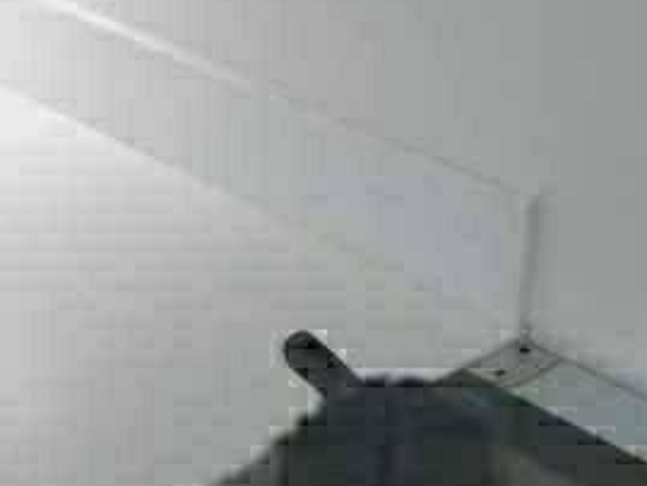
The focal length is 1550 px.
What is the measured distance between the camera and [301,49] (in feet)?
3.26

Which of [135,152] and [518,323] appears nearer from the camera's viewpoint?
[518,323]

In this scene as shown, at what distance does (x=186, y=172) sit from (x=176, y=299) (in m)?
0.17

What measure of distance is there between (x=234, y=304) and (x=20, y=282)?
142mm

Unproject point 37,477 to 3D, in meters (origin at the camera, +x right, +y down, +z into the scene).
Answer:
(-0.152, 0.126, 0.834)

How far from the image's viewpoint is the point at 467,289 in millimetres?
954

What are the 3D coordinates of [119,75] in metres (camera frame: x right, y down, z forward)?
(-0.148, -0.122, 1.151)

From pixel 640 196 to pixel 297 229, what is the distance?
0.30m

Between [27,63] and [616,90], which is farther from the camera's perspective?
[27,63]

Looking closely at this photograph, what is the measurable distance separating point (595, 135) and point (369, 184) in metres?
0.19

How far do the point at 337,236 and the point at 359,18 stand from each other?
157mm

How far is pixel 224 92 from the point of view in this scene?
1.07 m

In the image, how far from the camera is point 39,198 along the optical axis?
3.680 feet

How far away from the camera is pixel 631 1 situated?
79.2 cm

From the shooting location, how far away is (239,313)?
97.7 cm

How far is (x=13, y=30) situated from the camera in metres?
1.24

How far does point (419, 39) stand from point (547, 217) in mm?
130

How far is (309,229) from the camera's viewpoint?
1050 mm

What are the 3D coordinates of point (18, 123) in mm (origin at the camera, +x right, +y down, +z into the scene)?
(-236, -92, 1230)

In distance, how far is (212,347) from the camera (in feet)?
3.10

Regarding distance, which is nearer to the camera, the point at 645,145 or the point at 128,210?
the point at 645,145
